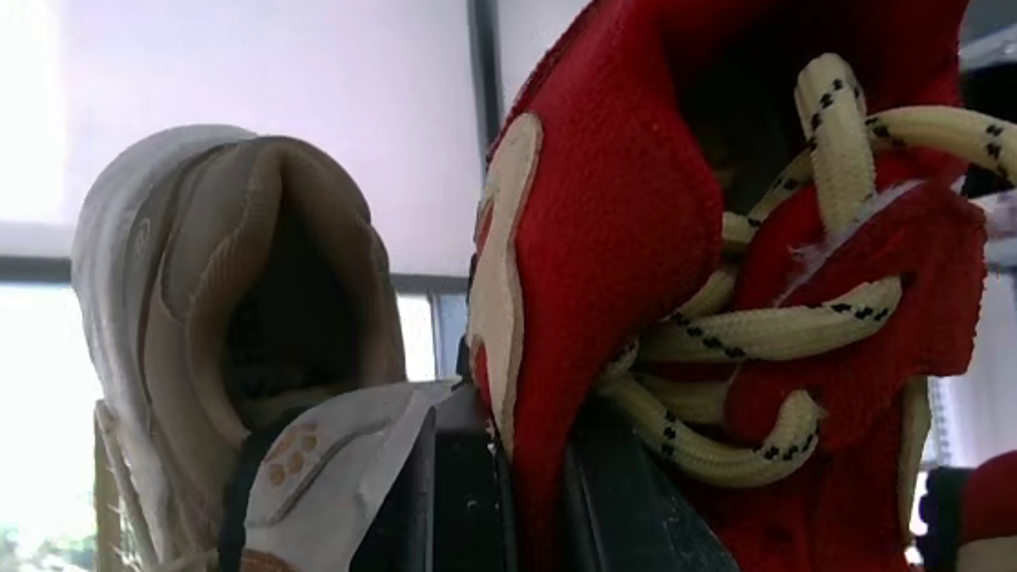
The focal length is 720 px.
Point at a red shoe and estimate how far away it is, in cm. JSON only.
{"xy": [610, 220], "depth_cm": 7.1}
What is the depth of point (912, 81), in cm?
8.3
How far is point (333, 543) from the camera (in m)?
0.121
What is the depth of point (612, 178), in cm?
7.0
